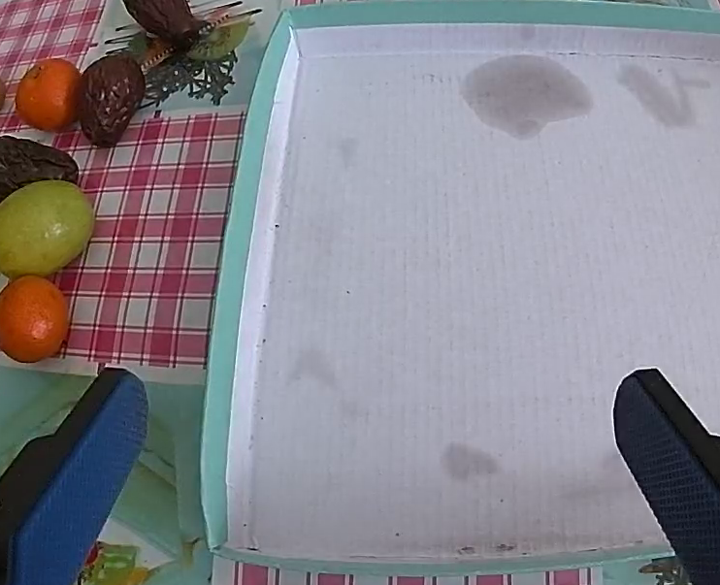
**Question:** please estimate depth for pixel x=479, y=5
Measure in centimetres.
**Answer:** 25

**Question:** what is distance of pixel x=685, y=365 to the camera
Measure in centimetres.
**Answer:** 20

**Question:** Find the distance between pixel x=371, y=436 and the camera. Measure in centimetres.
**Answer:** 20

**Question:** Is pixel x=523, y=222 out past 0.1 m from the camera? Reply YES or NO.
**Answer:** YES

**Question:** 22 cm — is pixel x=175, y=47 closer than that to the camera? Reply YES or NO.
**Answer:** NO

